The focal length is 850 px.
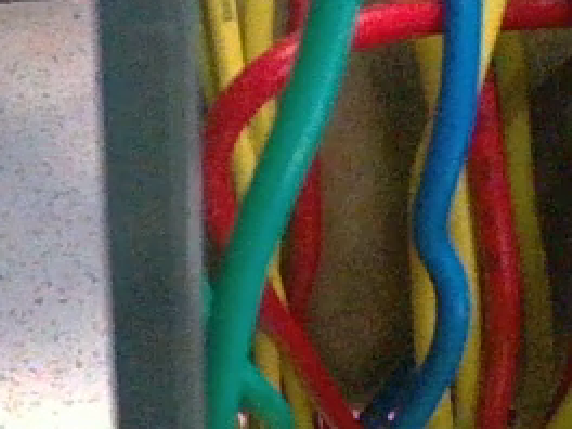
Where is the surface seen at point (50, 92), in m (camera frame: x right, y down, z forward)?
(-0.119, -0.062, 0.418)

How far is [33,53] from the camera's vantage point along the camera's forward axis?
0.418m

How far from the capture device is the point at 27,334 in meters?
0.367

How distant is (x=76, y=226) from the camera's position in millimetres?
402

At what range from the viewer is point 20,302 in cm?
37.0

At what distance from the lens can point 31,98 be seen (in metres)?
0.409

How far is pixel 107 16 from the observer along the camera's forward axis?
46 millimetres

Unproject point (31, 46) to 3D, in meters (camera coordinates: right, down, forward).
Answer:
(-0.129, -0.085, 0.419)

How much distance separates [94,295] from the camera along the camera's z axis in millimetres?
396

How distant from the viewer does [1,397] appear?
1.144ft

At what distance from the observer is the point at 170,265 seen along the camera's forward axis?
0.048 metres
